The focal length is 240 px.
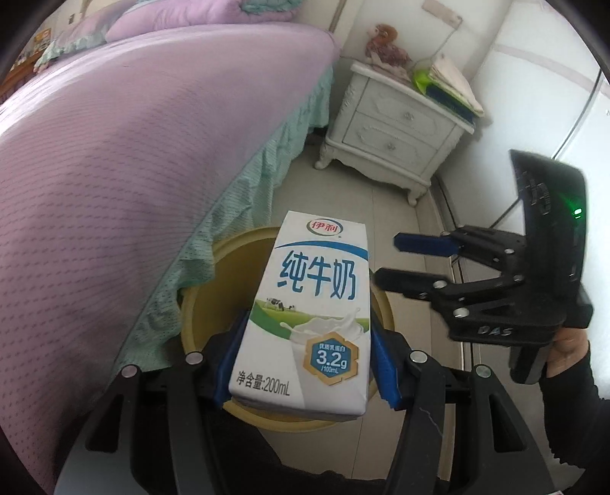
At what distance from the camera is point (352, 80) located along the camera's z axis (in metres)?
0.605

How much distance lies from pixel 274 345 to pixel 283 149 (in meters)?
0.463

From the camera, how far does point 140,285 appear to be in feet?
0.382

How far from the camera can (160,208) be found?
0.369ft

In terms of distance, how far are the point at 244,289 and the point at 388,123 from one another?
0.729 m

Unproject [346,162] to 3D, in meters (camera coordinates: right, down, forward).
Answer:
(0.158, -0.361, 0.864)

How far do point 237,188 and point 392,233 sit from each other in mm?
690

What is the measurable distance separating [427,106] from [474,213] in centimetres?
40.3

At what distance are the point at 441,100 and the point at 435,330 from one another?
2.503 ft

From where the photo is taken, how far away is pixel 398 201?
95.8 cm

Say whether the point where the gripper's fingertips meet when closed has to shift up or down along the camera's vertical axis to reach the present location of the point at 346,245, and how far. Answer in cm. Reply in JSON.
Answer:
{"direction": "up", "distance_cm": 4.0}

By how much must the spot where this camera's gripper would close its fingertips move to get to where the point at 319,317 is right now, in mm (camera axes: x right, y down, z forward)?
(5, -9, -38)

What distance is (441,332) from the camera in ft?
2.000

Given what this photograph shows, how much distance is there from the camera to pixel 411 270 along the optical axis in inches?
31.03

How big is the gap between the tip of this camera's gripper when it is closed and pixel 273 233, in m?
0.220

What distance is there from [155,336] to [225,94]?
0.709 ft

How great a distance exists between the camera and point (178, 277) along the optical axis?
18.7 centimetres

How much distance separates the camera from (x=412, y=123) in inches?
26.77

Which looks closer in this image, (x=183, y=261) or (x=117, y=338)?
(x=117, y=338)

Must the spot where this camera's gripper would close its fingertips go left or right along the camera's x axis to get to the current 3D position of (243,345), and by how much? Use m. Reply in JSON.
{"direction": "left", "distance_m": 0.023}

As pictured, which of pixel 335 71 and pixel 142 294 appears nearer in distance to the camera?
pixel 142 294

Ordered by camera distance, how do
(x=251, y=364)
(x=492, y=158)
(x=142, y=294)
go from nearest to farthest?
(x=251, y=364)
(x=142, y=294)
(x=492, y=158)

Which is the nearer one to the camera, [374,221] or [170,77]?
[170,77]

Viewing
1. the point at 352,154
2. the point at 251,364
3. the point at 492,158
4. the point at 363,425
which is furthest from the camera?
the point at 352,154

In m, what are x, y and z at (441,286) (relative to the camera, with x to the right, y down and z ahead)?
(0.081, 0.019, 0.124)

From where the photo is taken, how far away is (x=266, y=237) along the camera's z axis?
1.080 feet

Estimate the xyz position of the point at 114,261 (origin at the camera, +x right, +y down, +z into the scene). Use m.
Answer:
(-0.089, 0.003, 0.082)
